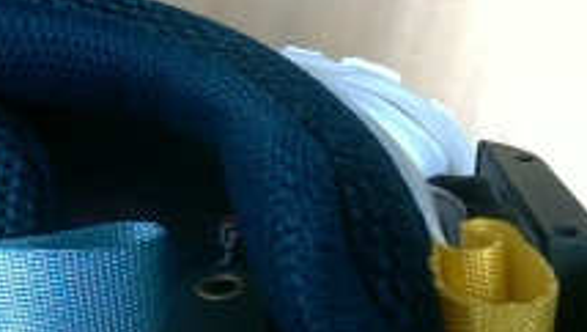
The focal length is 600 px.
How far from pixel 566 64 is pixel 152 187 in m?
0.135

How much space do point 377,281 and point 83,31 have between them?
0.156 ft

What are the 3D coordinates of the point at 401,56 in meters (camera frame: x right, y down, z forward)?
(0.033, -0.033, 0.181)

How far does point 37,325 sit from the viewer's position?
78 mm

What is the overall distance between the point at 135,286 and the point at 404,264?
0.118 ft

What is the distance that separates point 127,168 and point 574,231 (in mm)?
65

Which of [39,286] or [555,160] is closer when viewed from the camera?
[39,286]

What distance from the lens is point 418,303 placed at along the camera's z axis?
0.221 ft

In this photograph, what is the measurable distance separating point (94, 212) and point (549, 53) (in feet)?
0.461

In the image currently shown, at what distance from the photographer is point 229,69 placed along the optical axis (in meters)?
0.079

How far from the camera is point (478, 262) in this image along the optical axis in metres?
0.077

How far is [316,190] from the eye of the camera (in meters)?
0.070

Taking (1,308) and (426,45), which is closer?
(1,308)

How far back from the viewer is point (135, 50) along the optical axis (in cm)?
7.9

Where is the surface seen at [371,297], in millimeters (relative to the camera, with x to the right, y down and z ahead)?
(9, 15, 66)

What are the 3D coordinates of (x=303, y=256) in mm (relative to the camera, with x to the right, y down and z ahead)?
(1, 10, 68)

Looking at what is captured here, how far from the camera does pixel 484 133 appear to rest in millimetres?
178

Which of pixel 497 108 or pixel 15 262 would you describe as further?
pixel 497 108

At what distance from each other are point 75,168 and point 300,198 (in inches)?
1.48

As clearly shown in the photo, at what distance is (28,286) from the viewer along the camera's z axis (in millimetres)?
77

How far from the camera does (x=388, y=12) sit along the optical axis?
182 millimetres
